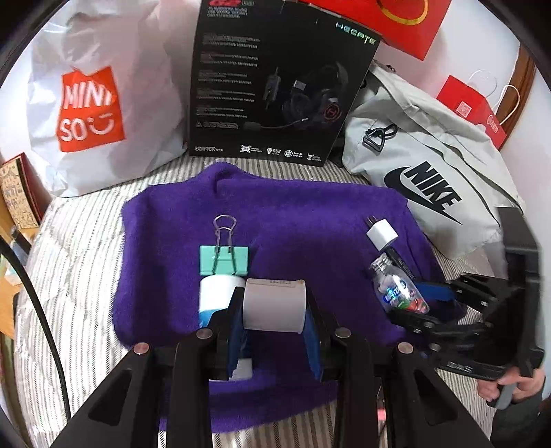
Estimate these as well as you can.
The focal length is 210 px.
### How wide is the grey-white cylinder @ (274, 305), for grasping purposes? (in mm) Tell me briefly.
The true width of the grey-white cylinder @ (274, 305) is 30 millimetres.

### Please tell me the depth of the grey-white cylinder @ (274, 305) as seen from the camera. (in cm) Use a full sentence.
In this image, the depth of the grey-white cylinder @ (274, 305) is roughly 9.9 centimetres.

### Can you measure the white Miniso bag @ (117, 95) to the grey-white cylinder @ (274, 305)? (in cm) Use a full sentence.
The direct distance between the white Miniso bag @ (117, 95) and the grey-white cylinder @ (274, 305) works out to 19.7 centimetres.

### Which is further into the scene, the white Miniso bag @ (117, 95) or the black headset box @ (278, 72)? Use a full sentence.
Comparing how far the white Miniso bag @ (117, 95) and the black headset box @ (278, 72) are from the camera, the farther is the black headset box.

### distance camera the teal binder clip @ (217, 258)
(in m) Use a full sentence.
The teal binder clip @ (217, 258) is at a depth of 0.173 metres.

